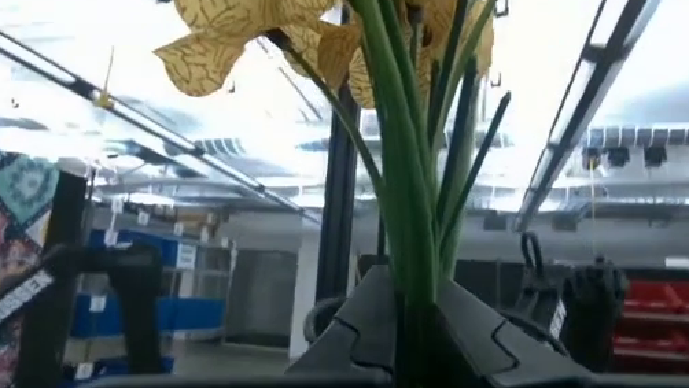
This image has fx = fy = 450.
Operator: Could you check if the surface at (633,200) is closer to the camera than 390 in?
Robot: Yes
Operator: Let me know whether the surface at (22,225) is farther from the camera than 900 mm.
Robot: Yes
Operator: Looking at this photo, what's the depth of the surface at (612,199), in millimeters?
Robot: That's 4091 mm.
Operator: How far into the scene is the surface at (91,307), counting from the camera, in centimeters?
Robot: Roughly 299.6 cm from the viewpoint.
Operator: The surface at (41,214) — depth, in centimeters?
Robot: Looks like 216.0 cm.
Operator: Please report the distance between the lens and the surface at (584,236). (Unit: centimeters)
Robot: Around 407.7 cm.
